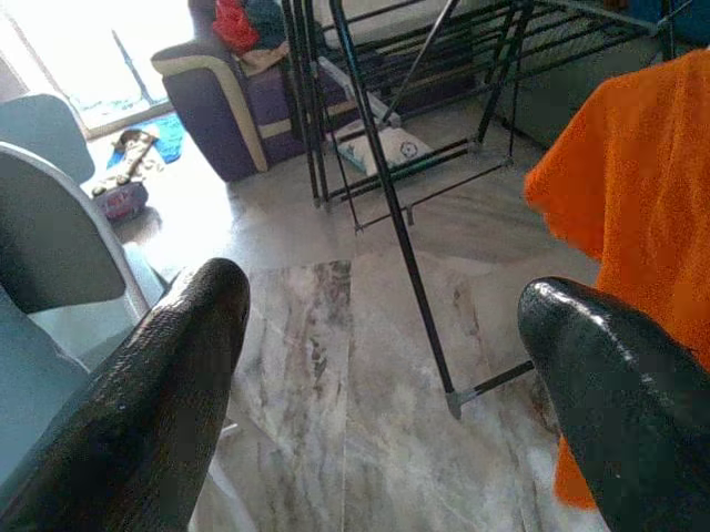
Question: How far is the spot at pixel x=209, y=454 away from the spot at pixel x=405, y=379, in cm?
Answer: Close to 89.0 centimeters.

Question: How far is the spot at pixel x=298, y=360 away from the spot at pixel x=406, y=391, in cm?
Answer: Close to 25.9 centimeters.

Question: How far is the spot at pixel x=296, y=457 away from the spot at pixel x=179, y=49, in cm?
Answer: Close to 116.5 centimeters.

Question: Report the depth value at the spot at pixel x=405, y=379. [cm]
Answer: Depth: 93.5 centimeters.

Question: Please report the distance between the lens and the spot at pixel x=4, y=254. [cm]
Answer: Somewhere near 39.8 centimeters.

